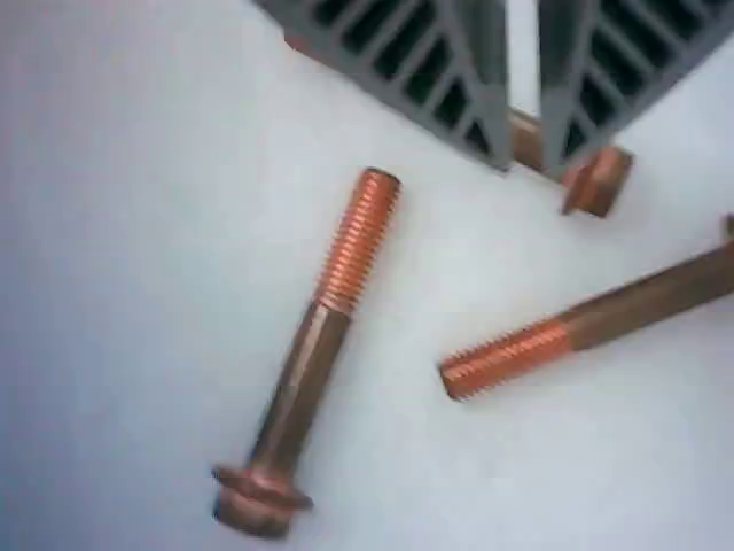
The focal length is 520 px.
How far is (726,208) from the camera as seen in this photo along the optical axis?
243mm

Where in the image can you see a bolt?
[590,184]

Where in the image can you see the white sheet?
(139, 229)
